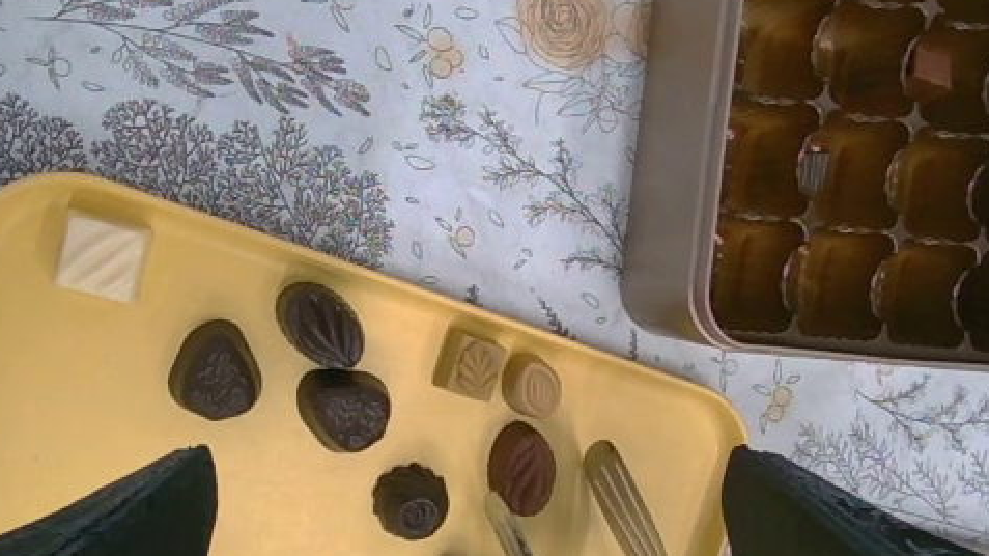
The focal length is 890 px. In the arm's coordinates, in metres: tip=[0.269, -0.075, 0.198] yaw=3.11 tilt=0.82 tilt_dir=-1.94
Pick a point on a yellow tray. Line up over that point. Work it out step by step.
Yellow tray: pixel (40, 436)
Going straight down, the gripper lands at: (313, 361)
Error right in the image ≈ -0.089 m
Error up in the image ≈ -0.024 m
Image right, in the arm's axes = (cos(yaw), sin(yaw)) = (cos(3.11), sin(3.11)) = (-1.000, 0.032)
Image up, in the arm's axes = (-sin(yaw), cos(yaw)) = (-0.032, -1.000)
Move = error right × image right + error up × image up = -0.089 × (-1.000, 0.032) + (-0.024) × (-0.032, -1.000) = (0.090, 0.021) m
Goal = tip + move = (0.269, -0.075) + (0.090, 0.021) = (0.359, -0.054) m
Length of the move = √(0.090² + 0.021²) = 0.092 m
Lined up before the move (within 0.02 m)? 0.092 ≥ 0.02, so no
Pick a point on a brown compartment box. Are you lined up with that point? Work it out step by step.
Brown compartment box: pixel (890, 102)
Going straight down, the gripper lands at: (313, 361)
Error right in the image ≈ 0.219 m
Error up in the image ≈ 0.098 m
Image right, in the arm's axes = (cos(yaw), sin(yaw)) = (cos(3.11), sin(3.11)) = (-1.000, 0.032)
Image up, in the arm's axes = (-sin(yaw), cos(yaw)) = (-0.032, -1.000)
Move = error right × image right + error up × image up = 0.219 × (-1.000, 0.032) + 0.098 × (-0.032, -1.000) = (-0.222, -0.091) m
Goal = tip + move = (0.269, -0.075) + (-0.222, -0.091) = (0.047, -0.166) m
Length of the move = √((-0.222)² + (-0.091)²) = 0.240 m
Lined up (within 0.02 m)? 0.240 ≥ 0.02, so no
